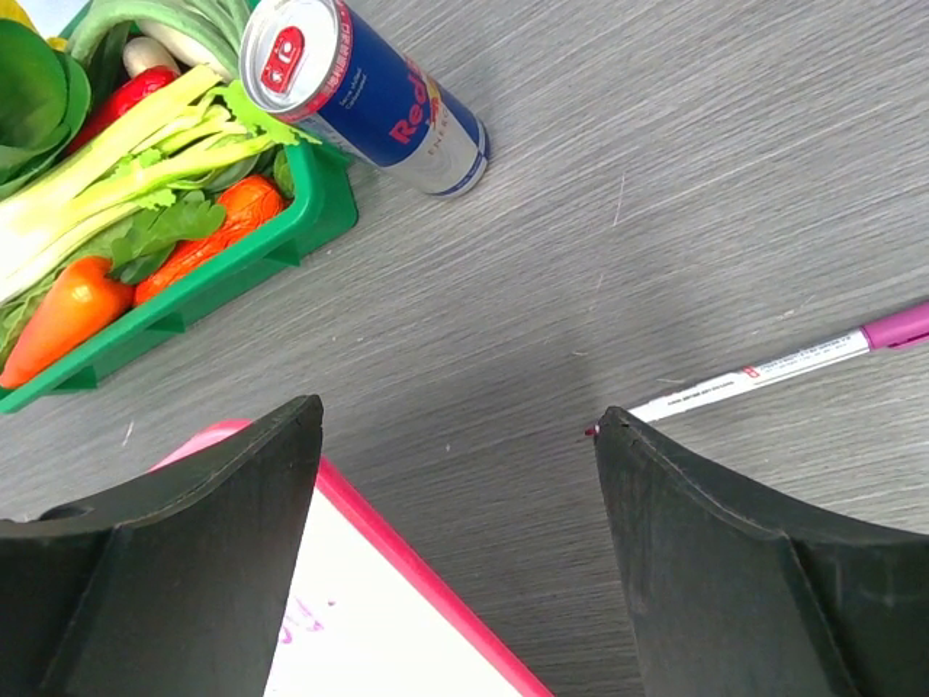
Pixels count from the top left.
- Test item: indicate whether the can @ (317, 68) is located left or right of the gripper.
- Left
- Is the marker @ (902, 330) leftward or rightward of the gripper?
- Right
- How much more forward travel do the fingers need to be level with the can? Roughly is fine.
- 0.13 m
